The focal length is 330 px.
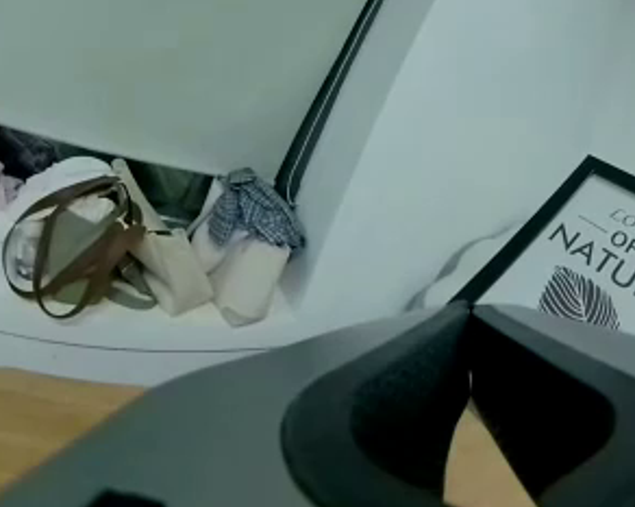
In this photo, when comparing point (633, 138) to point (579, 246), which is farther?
point (633, 138)

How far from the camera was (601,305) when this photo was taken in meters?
0.183

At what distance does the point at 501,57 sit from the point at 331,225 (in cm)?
67.5

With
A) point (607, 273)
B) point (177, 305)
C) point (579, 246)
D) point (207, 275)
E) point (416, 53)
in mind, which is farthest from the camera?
point (207, 275)

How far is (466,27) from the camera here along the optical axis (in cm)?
62.5

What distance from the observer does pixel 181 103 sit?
80.3 cm

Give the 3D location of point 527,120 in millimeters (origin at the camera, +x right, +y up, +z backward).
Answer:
(701, 438, -902)

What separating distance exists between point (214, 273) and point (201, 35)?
0.561 meters

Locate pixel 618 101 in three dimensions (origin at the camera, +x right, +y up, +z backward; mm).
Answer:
(1235, 590, -876)

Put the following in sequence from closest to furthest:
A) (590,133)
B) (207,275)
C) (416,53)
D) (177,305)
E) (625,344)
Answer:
1. (625,344)
2. (416,53)
3. (177,305)
4. (207,275)
5. (590,133)

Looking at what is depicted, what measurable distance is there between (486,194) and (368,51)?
24.73 inches

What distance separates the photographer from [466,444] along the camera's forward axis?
2.042 ft

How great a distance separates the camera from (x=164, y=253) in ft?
2.280

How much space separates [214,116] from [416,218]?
61.9 centimetres

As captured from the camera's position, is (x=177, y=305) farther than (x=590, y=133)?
No

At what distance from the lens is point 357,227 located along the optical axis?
0.864 metres

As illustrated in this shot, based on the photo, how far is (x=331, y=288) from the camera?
3.121 feet

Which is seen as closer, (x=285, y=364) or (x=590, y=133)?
(x=285, y=364)

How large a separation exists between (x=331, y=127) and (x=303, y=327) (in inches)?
21.84

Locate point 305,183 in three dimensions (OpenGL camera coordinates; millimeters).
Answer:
(-39, 193, -961)

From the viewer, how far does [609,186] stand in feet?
0.682

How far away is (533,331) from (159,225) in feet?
2.848

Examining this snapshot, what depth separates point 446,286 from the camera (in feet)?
3.462
